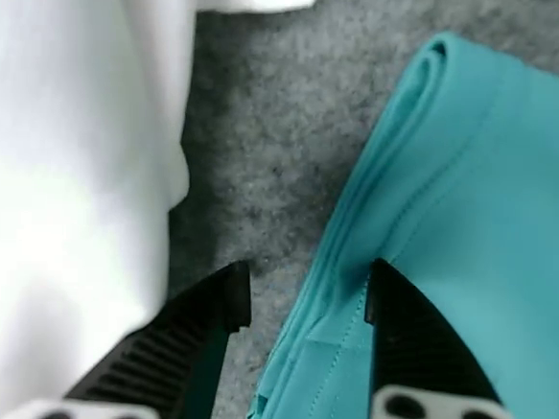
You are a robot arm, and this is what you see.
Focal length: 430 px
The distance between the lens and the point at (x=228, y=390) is 156 millimeters.
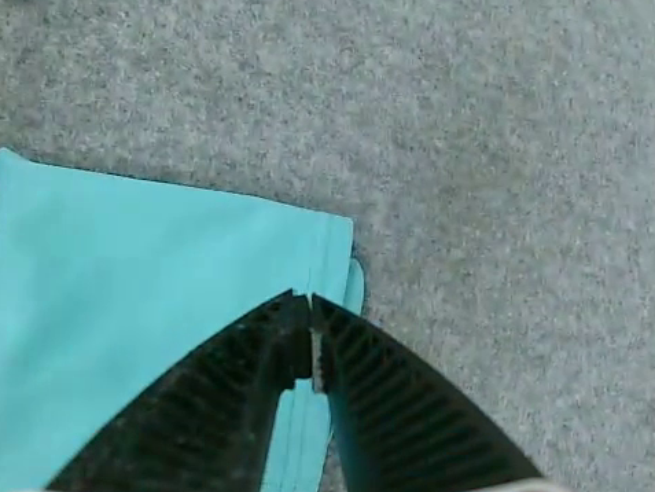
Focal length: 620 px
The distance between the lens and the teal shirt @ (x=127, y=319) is 272 millimeters.
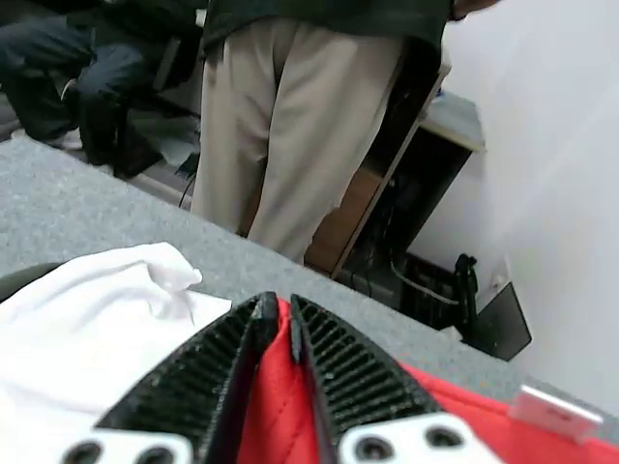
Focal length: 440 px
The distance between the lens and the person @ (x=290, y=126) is 758 millimeters.
